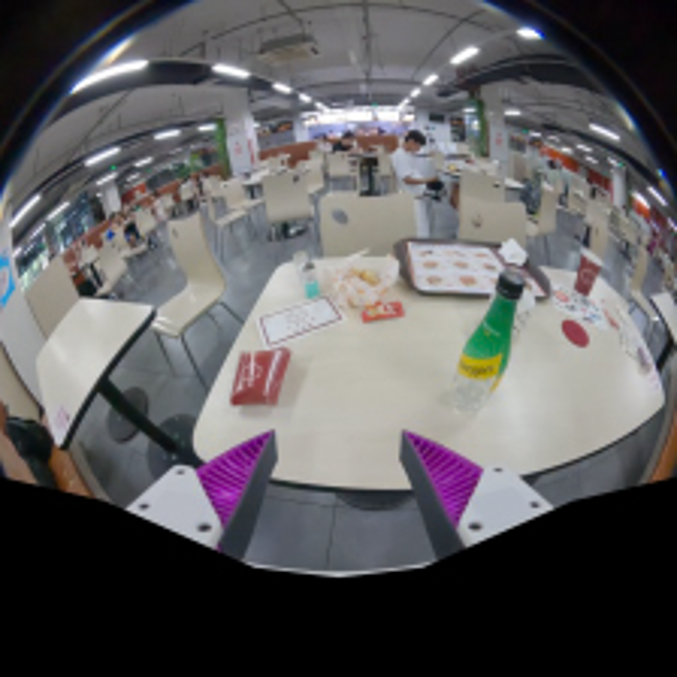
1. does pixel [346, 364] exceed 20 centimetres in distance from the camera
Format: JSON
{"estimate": true}
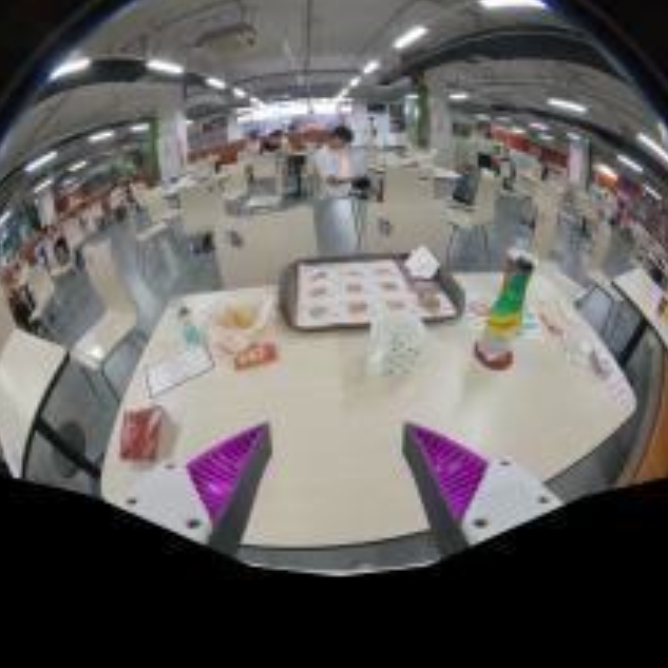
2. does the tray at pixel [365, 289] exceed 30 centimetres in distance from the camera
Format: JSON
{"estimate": true}
